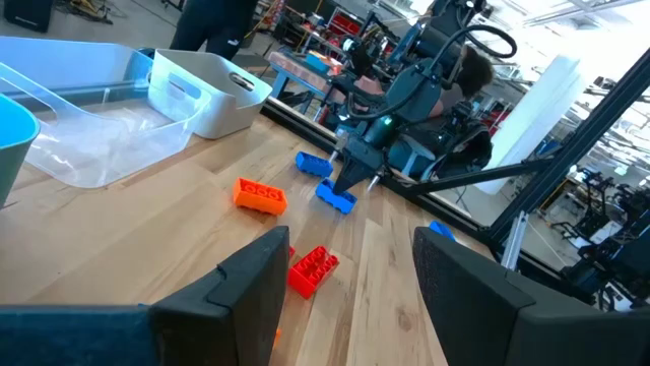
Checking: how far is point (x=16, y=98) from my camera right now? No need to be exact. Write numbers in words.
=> two hundred fifty-six millimetres
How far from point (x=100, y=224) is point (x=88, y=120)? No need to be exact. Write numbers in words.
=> eighty-seven millimetres
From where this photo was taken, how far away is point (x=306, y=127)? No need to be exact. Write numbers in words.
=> seven hundred seventy-four millimetres
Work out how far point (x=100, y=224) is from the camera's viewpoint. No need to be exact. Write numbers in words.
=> two hundred seventy-seven millimetres
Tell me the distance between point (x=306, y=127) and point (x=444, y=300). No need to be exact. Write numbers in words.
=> seven hundred thirteen millimetres
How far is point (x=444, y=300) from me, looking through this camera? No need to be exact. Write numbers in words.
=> eighty-five millimetres
